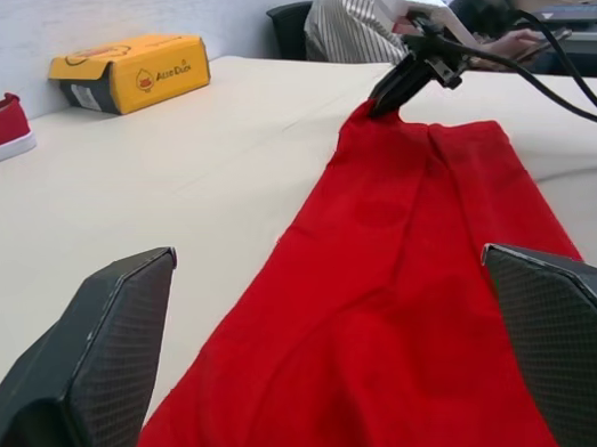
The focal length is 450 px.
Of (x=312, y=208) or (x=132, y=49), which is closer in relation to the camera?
(x=312, y=208)

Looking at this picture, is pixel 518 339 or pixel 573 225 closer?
pixel 518 339

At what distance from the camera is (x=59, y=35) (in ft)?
2.163

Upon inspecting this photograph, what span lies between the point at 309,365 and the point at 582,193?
28.0 centimetres

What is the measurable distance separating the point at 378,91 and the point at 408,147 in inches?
3.02

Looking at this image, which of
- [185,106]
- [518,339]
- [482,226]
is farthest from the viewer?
[185,106]

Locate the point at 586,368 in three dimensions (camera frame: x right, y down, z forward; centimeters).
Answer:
(4.4, 2.2, 7.0)

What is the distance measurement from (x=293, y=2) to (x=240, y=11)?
0.200 m

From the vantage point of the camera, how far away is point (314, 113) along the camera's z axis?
588 mm

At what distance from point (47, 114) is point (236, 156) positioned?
0.384 meters

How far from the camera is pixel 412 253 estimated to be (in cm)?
28.8

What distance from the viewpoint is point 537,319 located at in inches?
3.24

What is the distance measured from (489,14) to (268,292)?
1.024 feet

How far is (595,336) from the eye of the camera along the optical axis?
0.223ft

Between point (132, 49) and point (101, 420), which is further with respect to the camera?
point (132, 49)

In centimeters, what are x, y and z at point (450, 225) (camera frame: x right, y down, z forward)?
(10.2, 0.1, 30.7)

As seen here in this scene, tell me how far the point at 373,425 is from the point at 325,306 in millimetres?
81

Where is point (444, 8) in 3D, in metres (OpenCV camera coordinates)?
(0.121, -0.178, 0.376)

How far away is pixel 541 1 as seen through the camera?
0.374m

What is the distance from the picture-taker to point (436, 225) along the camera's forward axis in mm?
312

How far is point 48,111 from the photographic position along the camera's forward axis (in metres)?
0.667

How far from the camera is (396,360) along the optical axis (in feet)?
0.698

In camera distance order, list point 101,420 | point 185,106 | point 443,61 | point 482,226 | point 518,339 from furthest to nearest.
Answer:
point 185,106 > point 443,61 > point 482,226 > point 518,339 > point 101,420
